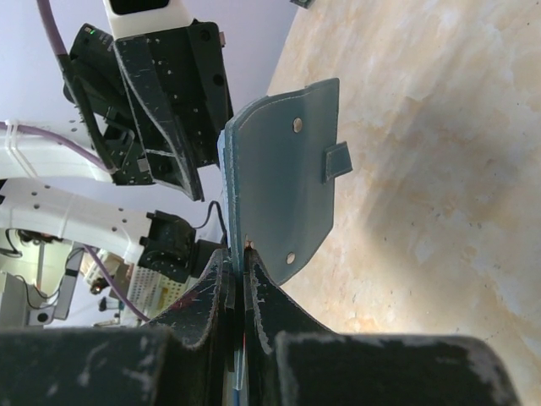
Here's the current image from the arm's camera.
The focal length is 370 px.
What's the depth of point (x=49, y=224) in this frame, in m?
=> Measured from the camera, point (x=49, y=224) is 0.469 metres away.
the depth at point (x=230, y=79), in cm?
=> The estimated depth of point (x=230, y=79) from the camera is 72.1 centimetres.
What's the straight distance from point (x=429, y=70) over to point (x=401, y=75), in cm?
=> Point (x=401, y=75) lies at a distance from point (x=429, y=70) of about 3.2 centimetres.
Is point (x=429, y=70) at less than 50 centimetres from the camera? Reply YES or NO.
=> YES
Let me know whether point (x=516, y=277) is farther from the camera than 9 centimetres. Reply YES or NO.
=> YES
